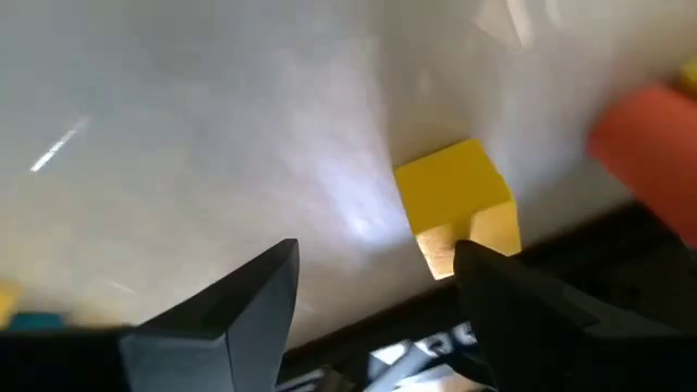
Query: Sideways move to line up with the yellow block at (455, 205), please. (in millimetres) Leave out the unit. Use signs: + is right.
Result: 23
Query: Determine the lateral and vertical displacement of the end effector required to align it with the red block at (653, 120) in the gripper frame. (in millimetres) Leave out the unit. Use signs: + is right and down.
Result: (87, -40)
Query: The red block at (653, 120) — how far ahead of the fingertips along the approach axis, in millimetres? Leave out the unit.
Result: 17
